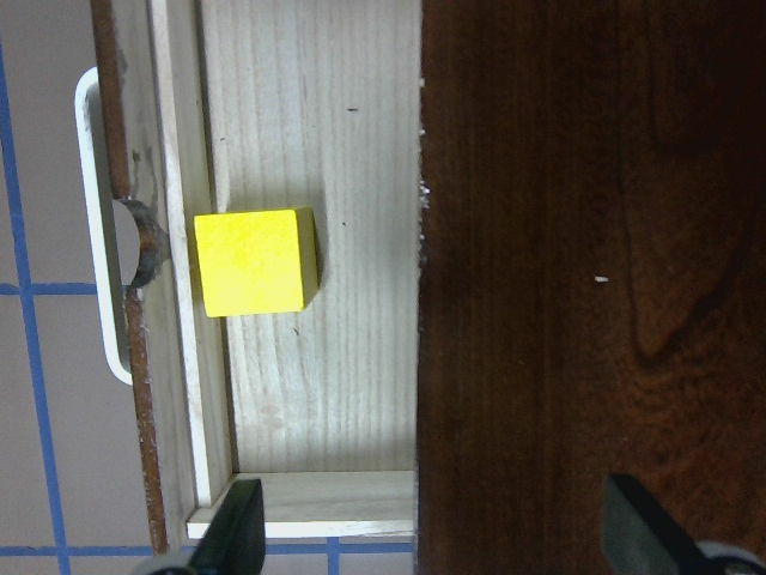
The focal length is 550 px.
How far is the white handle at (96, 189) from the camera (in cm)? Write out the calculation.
Real span ≈ 15.6 cm
Edges: (84, 74), (118, 378)
Apparent span = √((118 - 84)² + (378 - 74)²) = 306 px
Distance from the camera = focal length · real span / apparent span = 550 · 15.6 / 306 = 28.0 cm
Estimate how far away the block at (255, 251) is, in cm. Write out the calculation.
Real span ≈ 4.9 cm
Edges: (253, 212), (260, 312)
Apparent span = √((260 - 253)² + (312 - 212)²) = 100 px
Distance from the camera = focal length · real span / apparent span = 550 · 4.9 / 100 = 26.9 cm
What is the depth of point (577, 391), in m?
0.240
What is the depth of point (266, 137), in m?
0.303
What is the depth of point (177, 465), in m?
0.285
